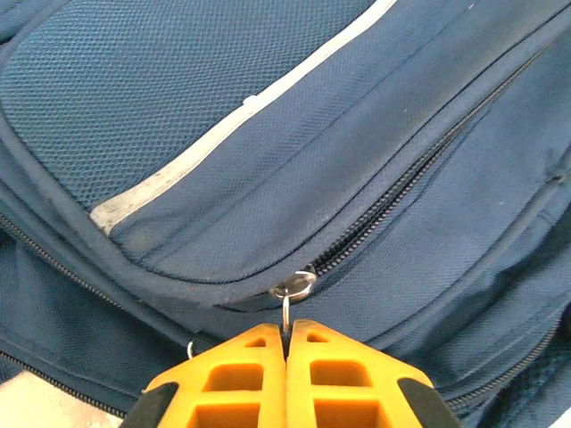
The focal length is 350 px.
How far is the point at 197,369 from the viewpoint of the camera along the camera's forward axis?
0.068m

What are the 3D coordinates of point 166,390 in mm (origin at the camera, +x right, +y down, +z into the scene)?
(-21, 32, 62)

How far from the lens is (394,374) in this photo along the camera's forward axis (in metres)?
0.064

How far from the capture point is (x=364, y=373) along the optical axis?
2.70 inches

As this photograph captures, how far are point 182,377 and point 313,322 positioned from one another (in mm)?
37

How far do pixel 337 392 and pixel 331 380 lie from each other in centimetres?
1.5

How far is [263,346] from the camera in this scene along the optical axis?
7.9cm

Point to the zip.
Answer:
[420, 169]

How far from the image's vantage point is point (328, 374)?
0.073m

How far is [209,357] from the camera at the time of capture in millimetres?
73

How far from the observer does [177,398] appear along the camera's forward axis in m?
0.059

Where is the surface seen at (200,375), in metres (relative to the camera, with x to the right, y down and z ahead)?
(-0.016, 0.031, 0.066)

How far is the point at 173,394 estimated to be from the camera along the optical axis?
61 millimetres
